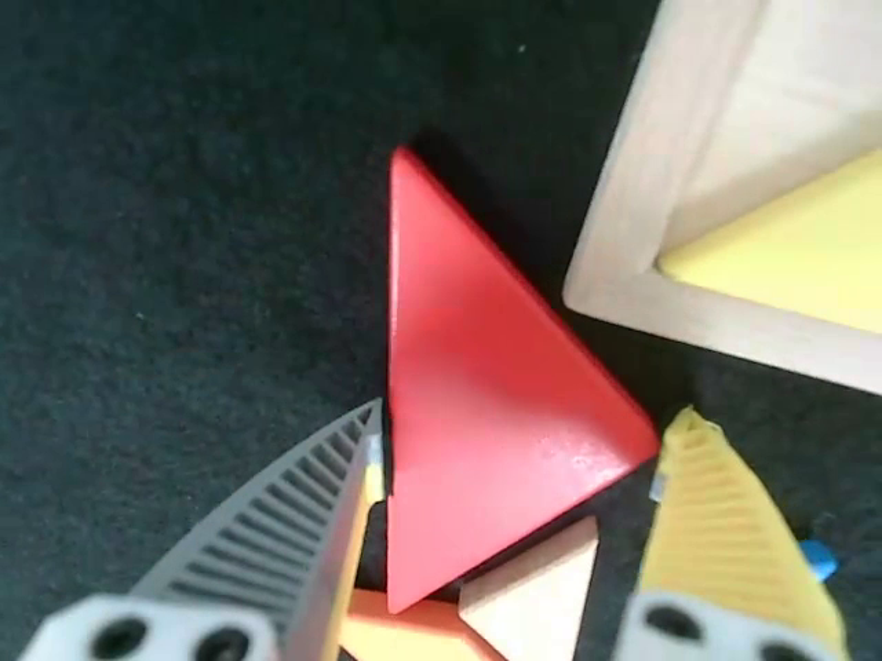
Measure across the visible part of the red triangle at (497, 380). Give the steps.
Physical size ≈ 3.9 cm
Endpoints: (387, 380), (616, 382)
Size in pixels = √((616 - 387)² + (382 - 380)²) = 229 px
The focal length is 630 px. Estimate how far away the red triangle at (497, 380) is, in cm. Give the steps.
Distance = focal length × physical size / size in pixels = 630 × 3.9 / 229 = 10.7 cm
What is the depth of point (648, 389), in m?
0.11
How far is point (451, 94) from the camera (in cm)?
9.3
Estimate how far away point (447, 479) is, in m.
0.11
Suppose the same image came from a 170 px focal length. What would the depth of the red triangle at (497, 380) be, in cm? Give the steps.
Distance = focal length × physical size / size in pixels = 170 × 3.9 / 229 = 2.9 cm
